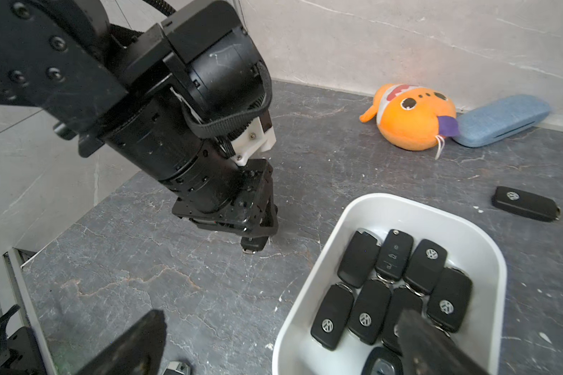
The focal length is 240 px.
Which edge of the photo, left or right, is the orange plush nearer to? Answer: right
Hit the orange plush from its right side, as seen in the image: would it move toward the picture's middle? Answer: yes
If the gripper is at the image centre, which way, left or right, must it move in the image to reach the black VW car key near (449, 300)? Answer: right
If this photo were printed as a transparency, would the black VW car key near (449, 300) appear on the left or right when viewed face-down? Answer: left
